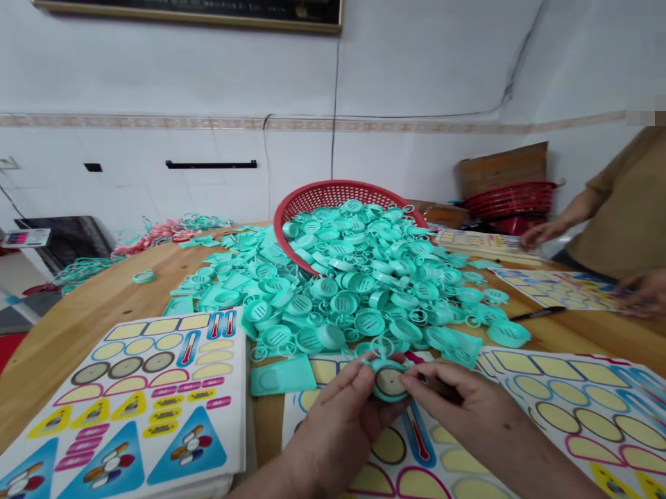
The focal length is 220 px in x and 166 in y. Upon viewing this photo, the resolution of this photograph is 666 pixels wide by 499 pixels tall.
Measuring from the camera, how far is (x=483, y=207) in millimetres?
1738

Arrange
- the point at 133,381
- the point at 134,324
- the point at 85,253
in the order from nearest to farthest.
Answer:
the point at 133,381 < the point at 134,324 < the point at 85,253

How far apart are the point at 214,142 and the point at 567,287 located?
1.758 meters

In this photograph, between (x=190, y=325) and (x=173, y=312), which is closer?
(x=190, y=325)

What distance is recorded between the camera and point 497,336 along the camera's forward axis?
398 millimetres

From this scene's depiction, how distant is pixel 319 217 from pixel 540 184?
1801mm

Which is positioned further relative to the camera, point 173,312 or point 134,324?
point 173,312

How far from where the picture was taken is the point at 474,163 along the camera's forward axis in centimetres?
155.1

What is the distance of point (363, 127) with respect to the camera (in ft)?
4.828

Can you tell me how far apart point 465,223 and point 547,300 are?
1570 millimetres

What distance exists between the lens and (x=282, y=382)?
0.275m

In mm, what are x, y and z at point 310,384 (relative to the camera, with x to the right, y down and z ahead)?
(-31, 235, 276)

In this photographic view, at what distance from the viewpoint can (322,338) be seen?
31.8 centimetres

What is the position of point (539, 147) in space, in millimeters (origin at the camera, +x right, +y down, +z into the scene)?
(1231, -814, 1502)

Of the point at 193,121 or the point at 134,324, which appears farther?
the point at 193,121

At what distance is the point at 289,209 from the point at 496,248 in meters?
0.704

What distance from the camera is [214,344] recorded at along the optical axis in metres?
0.300

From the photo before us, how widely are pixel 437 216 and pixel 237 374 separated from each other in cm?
160.3

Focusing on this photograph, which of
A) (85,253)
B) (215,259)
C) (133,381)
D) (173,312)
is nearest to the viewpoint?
(133,381)

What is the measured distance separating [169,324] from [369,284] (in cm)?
36.2

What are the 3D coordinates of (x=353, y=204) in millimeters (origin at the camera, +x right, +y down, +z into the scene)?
(51, -158, 594)

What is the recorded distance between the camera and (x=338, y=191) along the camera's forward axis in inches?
25.14

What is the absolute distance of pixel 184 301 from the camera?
42.8 centimetres
